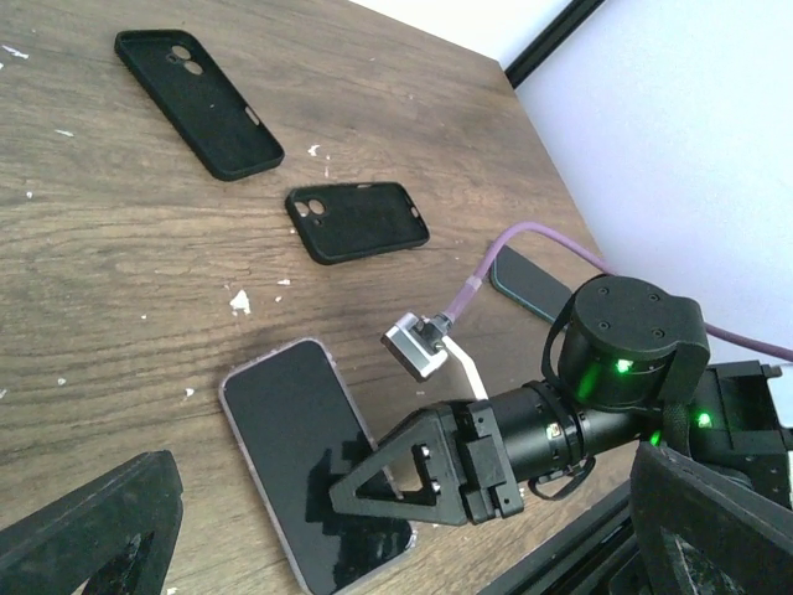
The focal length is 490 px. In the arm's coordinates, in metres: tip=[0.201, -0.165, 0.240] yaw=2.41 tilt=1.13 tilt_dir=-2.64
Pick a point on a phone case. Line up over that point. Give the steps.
Phone case: pixel (169, 62)
Spot straight below the gripper: (151, 571)
Gap right in the image ≈ -0.089 m (measured in the arm's xy plane; from this camera angle, the point appears right of the landing spot)
Gap up in the image ≈ 0.379 m
Image right, in the arm's axes = (cos(yaw), sin(yaw)) = (cos(2.41), sin(2.41)) = (-0.744, 0.668)
Image up, in the arm's axes = (-sin(yaw), cos(yaw)) = (-0.668, -0.744)
Move = gap right × image right + gap up × image up = -0.089 × (-0.744, 0.668) + 0.379 × (-0.668, -0.744) = (-0.187, -0.341) m
Goal = tip + move = (0.201, -0.165) + (-0.187, -0.341) = (0.014, -0.506) m
Distance to move = √((-0.187)² + (-0.341)²) = 0.389 m
Already lined up (within 0.02 m)? 0.389 ≥ 0.02, so no
